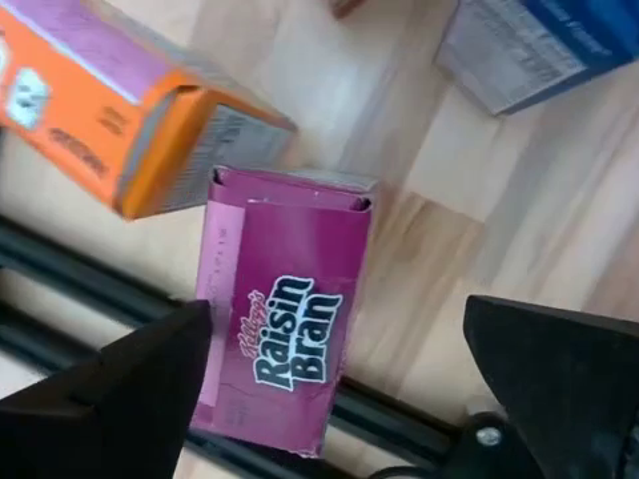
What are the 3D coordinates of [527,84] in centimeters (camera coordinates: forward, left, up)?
(14.6, -6.9, 5.1)

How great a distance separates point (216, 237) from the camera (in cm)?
10.5

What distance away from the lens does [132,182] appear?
11.1 centimetres

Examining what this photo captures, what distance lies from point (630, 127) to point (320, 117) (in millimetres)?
144

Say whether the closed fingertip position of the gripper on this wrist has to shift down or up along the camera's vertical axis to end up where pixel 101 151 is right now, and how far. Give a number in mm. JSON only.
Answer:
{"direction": "up", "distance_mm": 43}

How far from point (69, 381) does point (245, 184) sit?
0.056 metres

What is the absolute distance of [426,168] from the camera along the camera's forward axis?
22.0 cm

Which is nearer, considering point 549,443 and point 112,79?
point 549,443

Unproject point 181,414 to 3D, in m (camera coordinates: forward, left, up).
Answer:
(0.085, 0.028, -0.035)

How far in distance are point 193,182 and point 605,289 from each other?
20.1 cm

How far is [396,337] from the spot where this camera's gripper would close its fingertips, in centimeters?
13.5

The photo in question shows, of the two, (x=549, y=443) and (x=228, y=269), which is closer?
(x=549, y=443)

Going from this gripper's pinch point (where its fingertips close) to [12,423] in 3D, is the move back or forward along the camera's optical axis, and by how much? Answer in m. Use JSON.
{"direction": "back", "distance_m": 0.067}

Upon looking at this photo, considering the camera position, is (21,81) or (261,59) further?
(261,59)

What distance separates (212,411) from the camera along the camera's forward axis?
0.369 feet

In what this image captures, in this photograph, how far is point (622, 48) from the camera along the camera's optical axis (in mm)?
96

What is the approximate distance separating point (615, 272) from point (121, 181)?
22.3 cm

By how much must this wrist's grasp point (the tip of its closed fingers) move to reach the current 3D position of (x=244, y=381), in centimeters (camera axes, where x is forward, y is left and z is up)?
(0.0, 2.4, -1.7)

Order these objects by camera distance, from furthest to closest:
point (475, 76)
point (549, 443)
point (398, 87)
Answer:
point (398, 87) → point (475, 76) → point (549, 443)

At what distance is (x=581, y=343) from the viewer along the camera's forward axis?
0.241 ft

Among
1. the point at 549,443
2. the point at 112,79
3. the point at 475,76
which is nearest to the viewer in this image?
the point at 549,443

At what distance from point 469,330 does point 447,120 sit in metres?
0.137

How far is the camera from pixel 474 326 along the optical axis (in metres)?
0.104

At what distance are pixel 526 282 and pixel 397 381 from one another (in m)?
0.085

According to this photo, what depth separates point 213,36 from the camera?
0.221 metres

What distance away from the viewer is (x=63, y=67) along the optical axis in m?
0.105

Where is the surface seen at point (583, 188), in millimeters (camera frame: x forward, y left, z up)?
(211, -126, 24)
